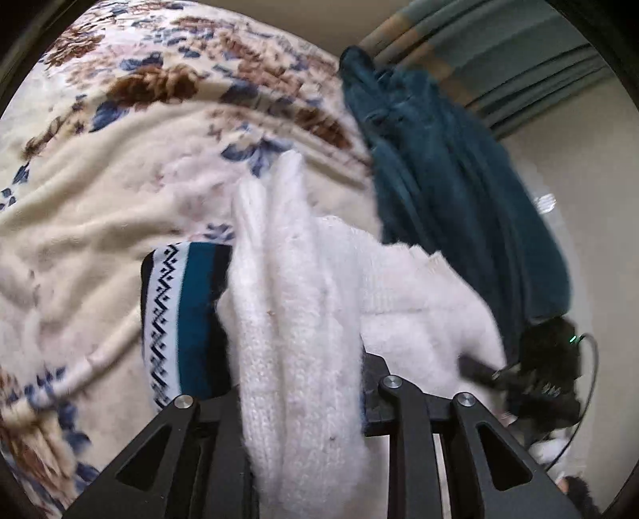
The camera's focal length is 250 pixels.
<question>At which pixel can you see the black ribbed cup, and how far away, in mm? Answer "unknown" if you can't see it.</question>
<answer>unknown</answer>
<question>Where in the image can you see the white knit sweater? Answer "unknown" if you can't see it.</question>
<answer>x=295, y=319</answer>
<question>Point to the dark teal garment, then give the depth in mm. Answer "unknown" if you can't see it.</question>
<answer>x=447, y=191, 399 mm</answer>
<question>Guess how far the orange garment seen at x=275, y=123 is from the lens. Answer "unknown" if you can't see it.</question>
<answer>unknown</answer>
